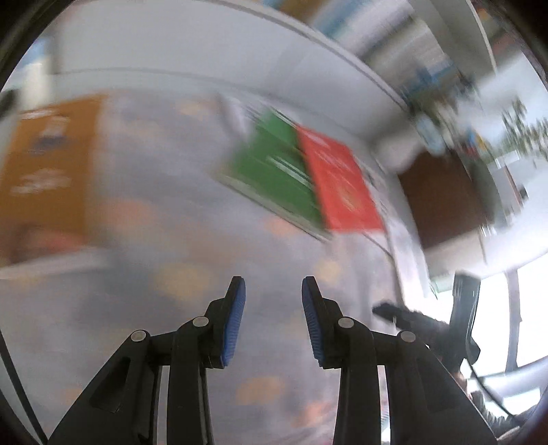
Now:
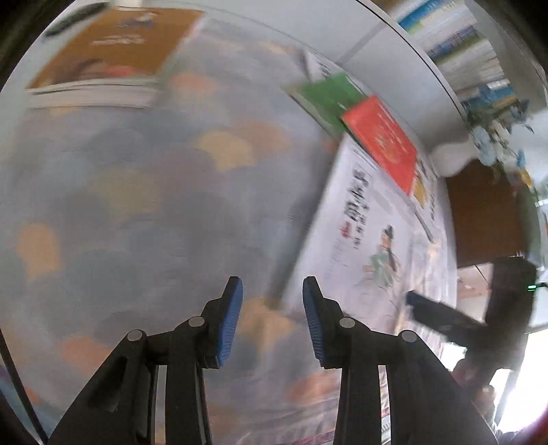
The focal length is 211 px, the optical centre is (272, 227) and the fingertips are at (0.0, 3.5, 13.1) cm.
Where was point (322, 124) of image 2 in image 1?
[268, 205]
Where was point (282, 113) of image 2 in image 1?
[225, 214]
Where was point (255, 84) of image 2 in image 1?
[188, 187]
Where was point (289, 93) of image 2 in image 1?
[225, 183]
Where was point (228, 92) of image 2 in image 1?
[162, 213]
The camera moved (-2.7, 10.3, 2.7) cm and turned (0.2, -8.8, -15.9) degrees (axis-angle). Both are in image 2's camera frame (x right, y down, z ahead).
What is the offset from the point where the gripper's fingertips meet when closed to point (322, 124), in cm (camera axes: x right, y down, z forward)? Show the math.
Same point in image 1: (268, 205)
Lens distortion: too large to triangulate
Depth ≈ 23.7 cm
Right of the camera ≈ 6.4 cm
Down from the camera ≈ -13.0 cm
Offset = (right, down, depth) - fingertips = (6.4, -13.0, 23.7) - (0.0, 3.5, 13.1) = (6.4, -16.5, 10.6) cm
Between the fingers? no
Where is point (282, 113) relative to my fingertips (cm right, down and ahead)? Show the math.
Same point in image 1: (225, 214)
Lens distortion: too large to triangulate
Depth ≈ 21.0 cm
Right of the camera ≈ 1.2 cm
Down from the camera ≈ -12.7 cm
Offset = (right, down, depth) - fingertips = (1.2, -12.7, 21.0) - (0.0, 3.5, 13.1) = (1.2, -16.2, 7.9) cm
Between the fingers? no
